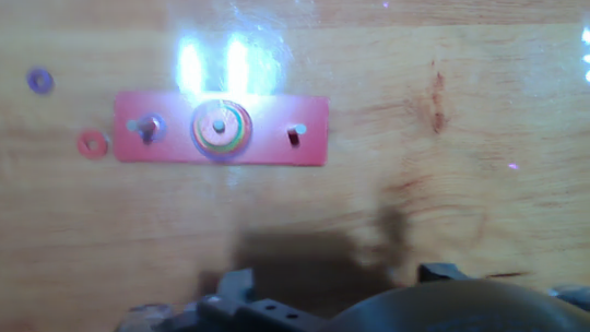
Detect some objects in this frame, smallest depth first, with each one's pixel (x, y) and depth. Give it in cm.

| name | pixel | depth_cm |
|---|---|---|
| stacked colorful rings | [220, 129] | 36.7 |
| purple ring | [160, 133] | 41.5 |
| red rectangular peg board | [286, 130] | 41.6 |
| purple ring | [39, 80] | 42.1 |
| red ring | [87, 135] | 42.2 |

